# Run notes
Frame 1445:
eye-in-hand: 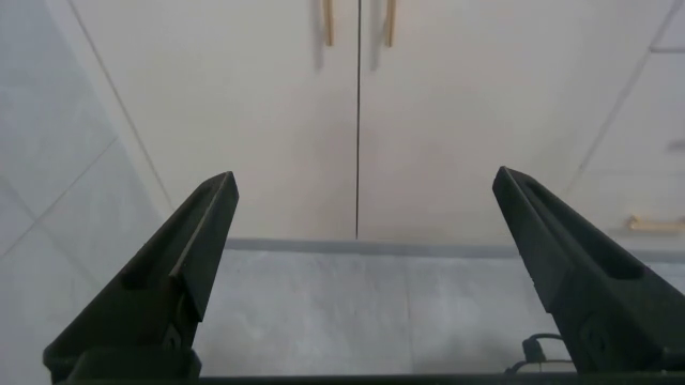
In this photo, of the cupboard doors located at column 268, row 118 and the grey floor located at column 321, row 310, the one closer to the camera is the cupboard doors.
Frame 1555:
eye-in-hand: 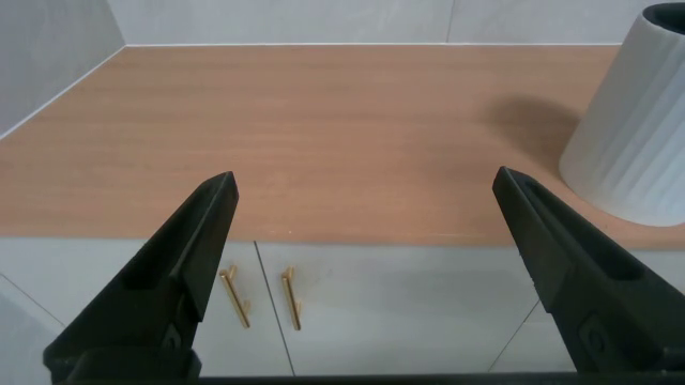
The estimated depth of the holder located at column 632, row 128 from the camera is 35.3 centimeters.
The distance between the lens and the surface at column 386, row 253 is 43.1 centimeters.
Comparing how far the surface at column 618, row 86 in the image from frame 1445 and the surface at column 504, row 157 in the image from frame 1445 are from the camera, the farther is the surface at column 504, row 157 in the image from frame 1445.
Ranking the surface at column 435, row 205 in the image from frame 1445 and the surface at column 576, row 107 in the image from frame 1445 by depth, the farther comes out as the surface at column 435, row 205 in the image from frame 1445.
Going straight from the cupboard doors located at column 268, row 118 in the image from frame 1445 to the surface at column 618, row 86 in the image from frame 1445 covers 55.2 centimeters.
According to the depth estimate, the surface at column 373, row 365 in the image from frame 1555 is 77.7 centimeters from the camera.
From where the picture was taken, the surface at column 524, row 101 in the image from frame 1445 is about 54.7 centimeters away.
